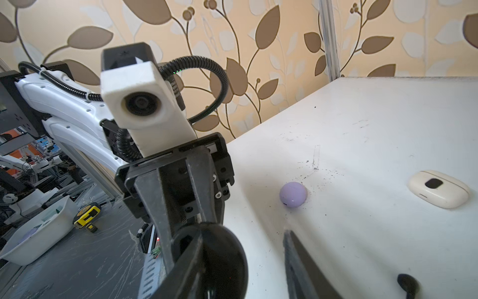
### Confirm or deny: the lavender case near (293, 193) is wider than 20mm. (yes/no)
Yes.

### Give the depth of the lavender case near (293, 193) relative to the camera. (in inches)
Approx. 12in.

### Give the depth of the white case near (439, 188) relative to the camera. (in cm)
Approx. 22cm.

